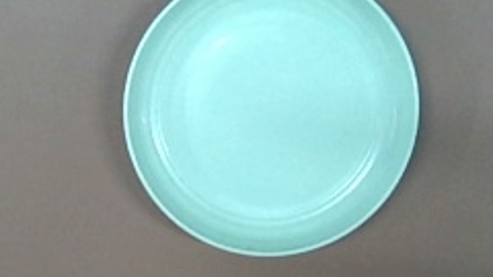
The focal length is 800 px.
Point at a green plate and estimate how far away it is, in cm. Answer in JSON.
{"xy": [272, 107], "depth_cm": 55.7}
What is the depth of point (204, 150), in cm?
56.7
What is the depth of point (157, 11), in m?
0.545
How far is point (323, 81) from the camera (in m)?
0.551
